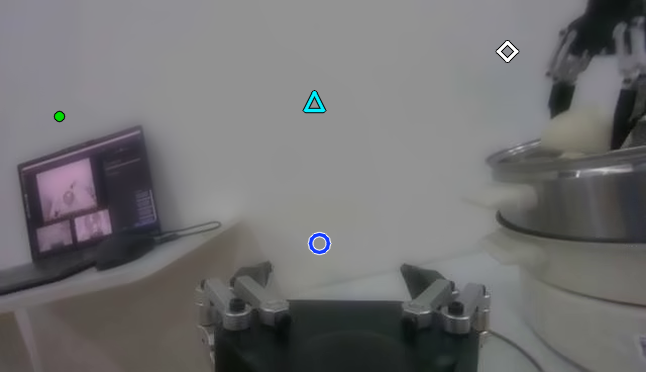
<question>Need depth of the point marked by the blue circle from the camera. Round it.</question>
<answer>About 30 inches</answer>
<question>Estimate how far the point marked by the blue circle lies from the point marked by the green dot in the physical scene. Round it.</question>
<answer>About 30 inches</answer>
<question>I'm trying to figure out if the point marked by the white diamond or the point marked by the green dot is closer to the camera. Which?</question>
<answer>The point marked by the white diamond</answer>
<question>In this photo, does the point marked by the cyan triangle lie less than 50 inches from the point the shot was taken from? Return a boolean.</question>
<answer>True</answer>
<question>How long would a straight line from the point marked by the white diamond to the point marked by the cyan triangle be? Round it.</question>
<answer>About 16 inches</answer>
